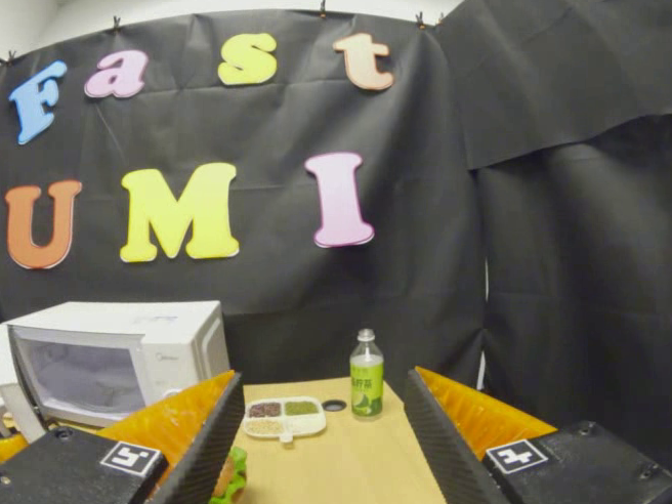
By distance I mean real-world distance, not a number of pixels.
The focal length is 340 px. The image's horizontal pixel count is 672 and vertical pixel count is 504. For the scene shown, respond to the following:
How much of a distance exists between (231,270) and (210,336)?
13.24 inches

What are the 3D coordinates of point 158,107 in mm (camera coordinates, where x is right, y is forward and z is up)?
(-556, 829, 523)

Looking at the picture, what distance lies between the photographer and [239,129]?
0.894 metres

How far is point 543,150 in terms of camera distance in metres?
0.708

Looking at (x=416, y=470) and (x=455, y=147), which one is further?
(x=455, y=147)

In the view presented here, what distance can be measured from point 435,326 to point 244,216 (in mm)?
689

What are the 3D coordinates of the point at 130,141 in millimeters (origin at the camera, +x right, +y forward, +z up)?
(-627, 808, 386)

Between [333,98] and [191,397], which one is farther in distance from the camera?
[333,98]

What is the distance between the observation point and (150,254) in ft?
2.705

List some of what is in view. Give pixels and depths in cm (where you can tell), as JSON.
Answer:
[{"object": "white microwave", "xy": [135, 332], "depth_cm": 44.6}, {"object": "green bottle", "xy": [366, 373], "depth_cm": 56.8}, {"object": "lettuce", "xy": [238, 478]}]

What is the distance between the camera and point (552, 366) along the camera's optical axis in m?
0.695

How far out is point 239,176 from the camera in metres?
0.888

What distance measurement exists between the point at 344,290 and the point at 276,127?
0.591 metres

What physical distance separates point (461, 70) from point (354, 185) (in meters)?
0.671

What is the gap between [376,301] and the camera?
955mm

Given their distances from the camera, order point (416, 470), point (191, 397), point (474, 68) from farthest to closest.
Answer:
point (474, 68), point (416, 470), point (191, 397)

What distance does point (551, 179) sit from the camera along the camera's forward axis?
2.293 feet

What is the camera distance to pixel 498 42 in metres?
0.757
